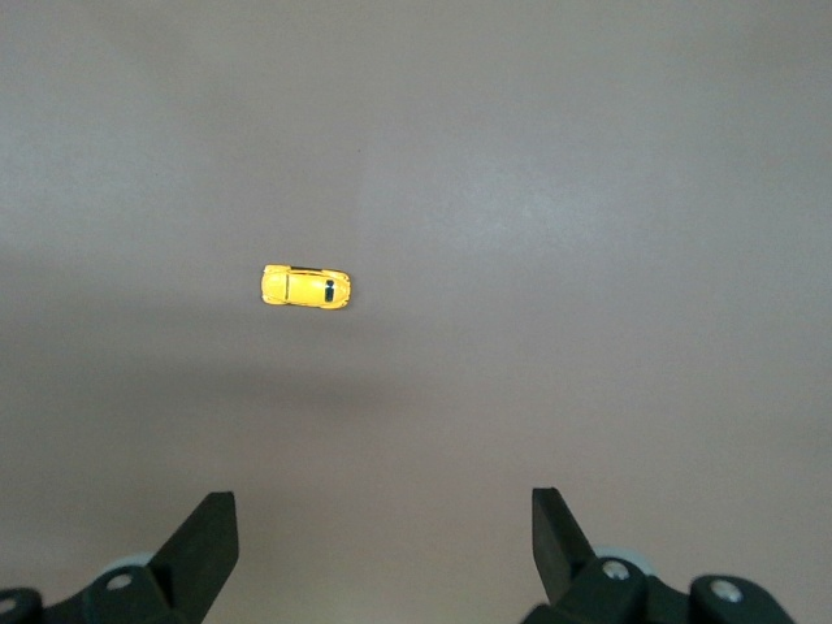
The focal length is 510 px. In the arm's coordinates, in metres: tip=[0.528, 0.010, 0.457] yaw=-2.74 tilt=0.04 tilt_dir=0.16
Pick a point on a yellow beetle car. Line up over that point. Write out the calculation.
Yellow beetle car: pixel (321, 289)
Going straight down, the gripper lands at: (420, 322)
Error right in the image ≈ -0.113 m
Error up in the image ≈ 0.044 m
Image right, in the arm's axes = (cos(yaw), sin(yaw)) = (cos(-2.74), sin(-2.74)) = (-0.920, -0.391)
Image up, in the arm's axes = (-sin(yaw), cos(yaw)) = (0.391, -0.920)
Move = error right × image right + error up × image up = -0.113 × (-0.920, -0.391) + 0.044 × (0.391, -0.920) = (0.121, 0.004) m
New position = tip + move = (0.528, 0.010) + (0.121, 0.004) = (0.649, 0.014) m
Distance to move = √(0.121² + 0.004²) = 0.121 m
Lined up already (within 0.02 m)? 0.121 ≥ 0.02, so no
